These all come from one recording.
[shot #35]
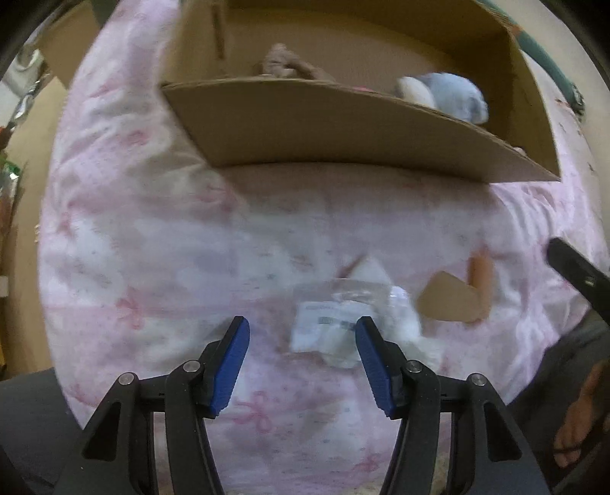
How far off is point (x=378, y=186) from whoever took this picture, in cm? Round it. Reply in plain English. Seen from the camera, point (x=378, y=186) lies at a depth of 14 centimetres.
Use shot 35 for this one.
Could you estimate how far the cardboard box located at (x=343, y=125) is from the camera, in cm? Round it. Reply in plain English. The distance between the lens and the cardboard box located at (x=343, y=125) is 8 centimetres.
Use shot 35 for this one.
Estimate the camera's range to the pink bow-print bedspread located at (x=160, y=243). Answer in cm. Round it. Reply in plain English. The pink bow-print bedspread located at (x=160, y=243) lies at roughly 11 centimetres from the camera.
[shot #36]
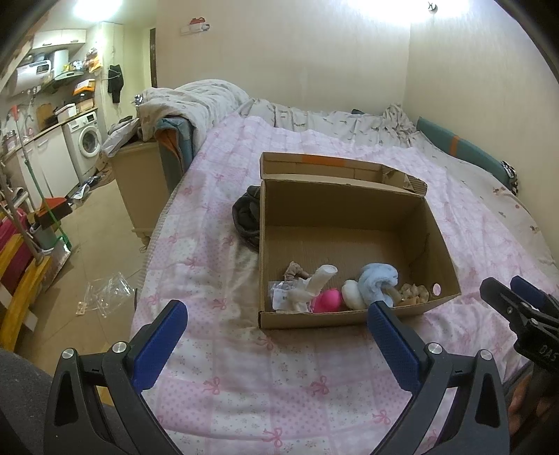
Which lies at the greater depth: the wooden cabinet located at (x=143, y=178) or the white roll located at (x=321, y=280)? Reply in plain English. Of the two, the wooden cabinet located at (x=143, y=178) and the white roll located at (x=321, y=280), the farther is the wooden cabinet.
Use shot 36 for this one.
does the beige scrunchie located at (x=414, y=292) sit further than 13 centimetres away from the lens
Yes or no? yes
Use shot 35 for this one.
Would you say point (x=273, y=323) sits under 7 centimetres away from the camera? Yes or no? no
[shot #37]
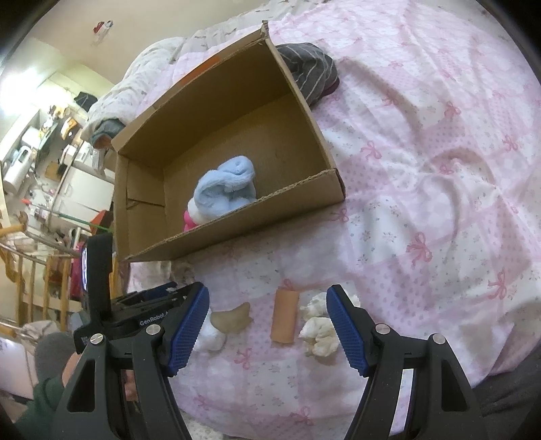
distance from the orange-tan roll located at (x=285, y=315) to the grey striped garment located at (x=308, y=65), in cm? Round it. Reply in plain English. The real-world distance between the orange-tan roll located at (x=285, y=315) and the grey striped garment located at (x=308, y=65) is approximately 32 centimetres.
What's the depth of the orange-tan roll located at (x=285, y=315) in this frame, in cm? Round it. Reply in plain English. The orange-tan roll located at (x=285, y=315) sits 19 centimetres from the camera.
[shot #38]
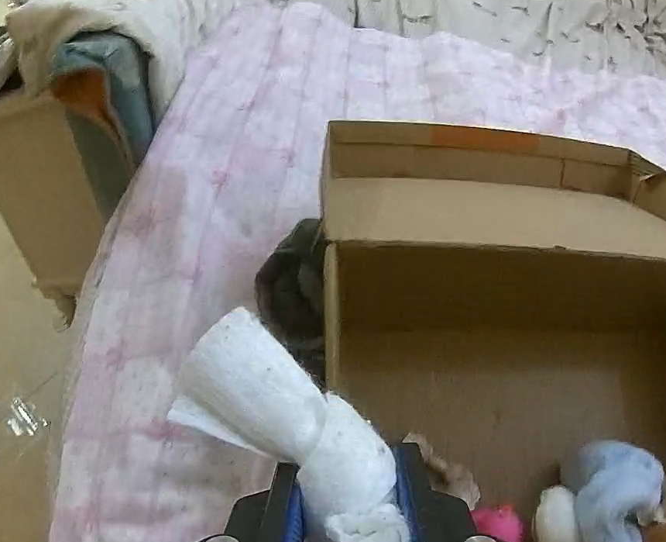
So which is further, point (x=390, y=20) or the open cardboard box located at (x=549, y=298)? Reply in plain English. From the camera's viewpoint, the farther of point (x=390, y=20) and the open cardboard box located at (x=549, y=298) is point (x=390, y=20).
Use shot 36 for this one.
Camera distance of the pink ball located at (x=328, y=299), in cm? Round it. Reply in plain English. The range from the camera to the pink ball located at (x=328, y=299) is 27 centimetres.
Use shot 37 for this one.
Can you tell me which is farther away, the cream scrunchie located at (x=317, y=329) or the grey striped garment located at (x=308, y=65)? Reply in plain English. When the cream scrunchie located at (x=317, y=329) and the grey striped garment located at (x=308, y=65) are compared by camera distance, the farther is the grey striped garment.
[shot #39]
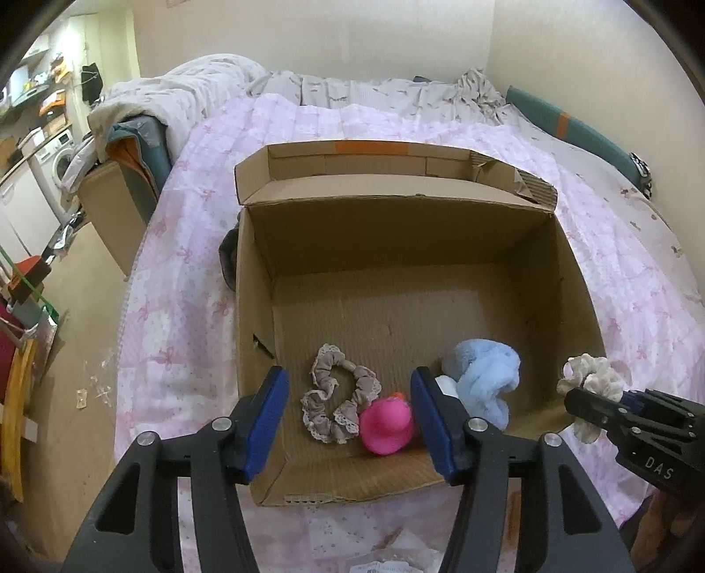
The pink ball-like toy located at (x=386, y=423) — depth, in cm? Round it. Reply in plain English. The pink ball-like toy located at (x=386, y=423) lies at roughly 19 centimetres from the camera.
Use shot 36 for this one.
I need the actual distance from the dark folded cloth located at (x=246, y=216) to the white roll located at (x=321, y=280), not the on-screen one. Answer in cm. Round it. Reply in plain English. The straight-line distance between the dark folded cloth located at (x=246, y=216) and the white roll located at (x=321, y=280) is 20 centimetres.
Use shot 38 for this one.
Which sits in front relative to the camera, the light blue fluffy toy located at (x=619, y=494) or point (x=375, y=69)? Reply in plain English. Of point (x=375, y=69) and the light blue fluffy toy located at (x=619, y=494), the one nearer the lens is the light blue fluffy toy located at (x=619, y=494).
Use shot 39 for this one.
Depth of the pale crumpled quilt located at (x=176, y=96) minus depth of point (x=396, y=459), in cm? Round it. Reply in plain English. The additional distance from the camera to the pale crumpled quilt located at (x=176, y=96), beyond point (x=396, y=459), is 15 centimetres.
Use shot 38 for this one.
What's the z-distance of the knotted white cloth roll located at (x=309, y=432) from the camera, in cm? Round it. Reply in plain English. The camera depth at the knotted white cloth roll located at (x=309, y=432) is 10 centimetres.
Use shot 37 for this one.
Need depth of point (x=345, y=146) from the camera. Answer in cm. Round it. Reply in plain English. The camera's distance to point (x=345, y=146) comes out to 21 centimetres.
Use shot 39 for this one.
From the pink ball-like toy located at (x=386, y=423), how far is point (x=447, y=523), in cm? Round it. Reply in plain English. Measured in 3D, the distance from the pink ball-like toy located at (x=386, y=423) to point (x=447, y=523) is 11 centimetres.
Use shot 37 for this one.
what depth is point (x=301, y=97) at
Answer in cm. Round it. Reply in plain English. The z-distance from the camera to point (x=301, y=97) is 13 centimetres.
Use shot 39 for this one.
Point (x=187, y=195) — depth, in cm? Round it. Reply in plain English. The camera's distance to point (x=187, y=195) comes out to 34 centimetres.
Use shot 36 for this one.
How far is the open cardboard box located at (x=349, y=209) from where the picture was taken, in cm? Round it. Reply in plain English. From the lens, the open cardboard box located at (x=349, y=209) is about 34 centimetres away.
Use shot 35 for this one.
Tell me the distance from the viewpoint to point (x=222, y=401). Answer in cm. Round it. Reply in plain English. The camera depth at point (x=222, y=401) is 7 centimetres.
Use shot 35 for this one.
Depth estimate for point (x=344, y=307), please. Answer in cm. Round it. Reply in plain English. Point (x=344, y=307) sits 12 centimetres from the camera.
